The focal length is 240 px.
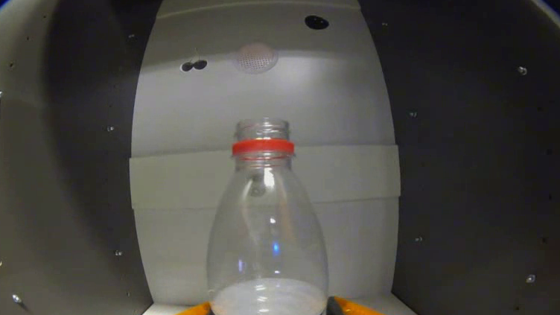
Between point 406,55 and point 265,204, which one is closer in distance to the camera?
point 265,204

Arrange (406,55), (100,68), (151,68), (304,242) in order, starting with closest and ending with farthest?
(304,242) → (100,68) → (406,55) → (151,68)

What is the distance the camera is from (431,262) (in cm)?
19.7

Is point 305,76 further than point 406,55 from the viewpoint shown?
Yes

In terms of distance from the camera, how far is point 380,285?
274mm

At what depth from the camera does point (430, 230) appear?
0.688ft

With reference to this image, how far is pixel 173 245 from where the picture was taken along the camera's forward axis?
0.26 metres

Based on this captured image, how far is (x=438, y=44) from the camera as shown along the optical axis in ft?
0.56

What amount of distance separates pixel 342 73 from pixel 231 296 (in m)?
0.32

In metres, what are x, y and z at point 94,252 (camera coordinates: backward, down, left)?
(-0.167, 0.101, 0.188)

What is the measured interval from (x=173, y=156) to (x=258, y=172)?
208 mm

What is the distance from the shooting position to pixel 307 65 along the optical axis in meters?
0.31

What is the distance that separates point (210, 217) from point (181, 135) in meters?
0.12

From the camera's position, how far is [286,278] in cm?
8.8

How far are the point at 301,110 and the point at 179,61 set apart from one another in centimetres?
19.4

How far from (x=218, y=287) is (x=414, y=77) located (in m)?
0.29

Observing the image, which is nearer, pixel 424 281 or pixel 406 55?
pixel 424 281

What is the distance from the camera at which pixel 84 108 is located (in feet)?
0.59

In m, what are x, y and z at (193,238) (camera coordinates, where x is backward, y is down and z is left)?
(-0.266, 0.112, 0.108)

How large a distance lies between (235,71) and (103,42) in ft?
0.60

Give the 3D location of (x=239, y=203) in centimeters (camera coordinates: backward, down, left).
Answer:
(-10.2, 2.3, 1.8)

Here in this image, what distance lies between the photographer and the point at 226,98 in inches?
11.53

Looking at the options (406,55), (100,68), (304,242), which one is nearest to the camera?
(304,242)
